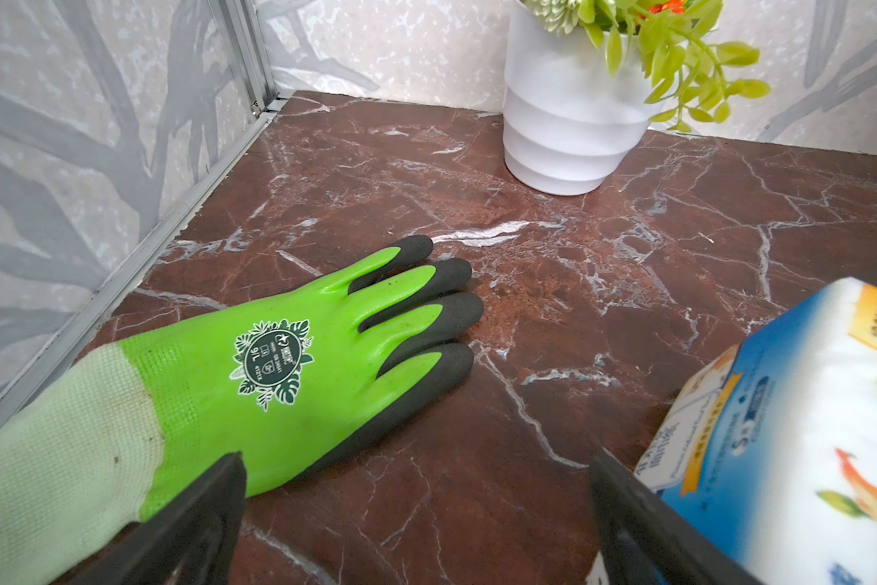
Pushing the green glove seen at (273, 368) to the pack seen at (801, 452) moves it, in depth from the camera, closer
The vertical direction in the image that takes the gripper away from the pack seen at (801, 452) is down.
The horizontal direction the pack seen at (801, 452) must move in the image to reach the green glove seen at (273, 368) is left.
